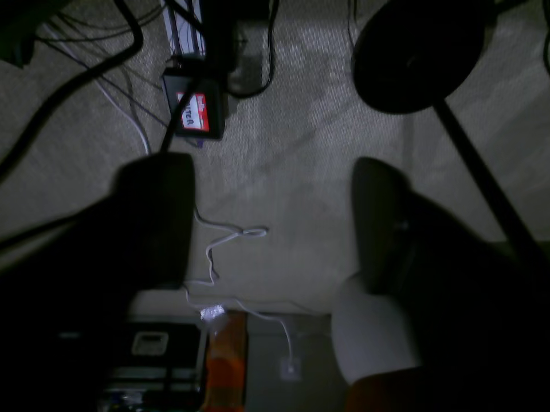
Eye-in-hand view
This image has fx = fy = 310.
What is the distance between the camera and the point at (278, 92) (cm)? Leave out the unit.
64.8

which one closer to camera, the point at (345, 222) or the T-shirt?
Not in frame

Point to a red label.
(193, 112)

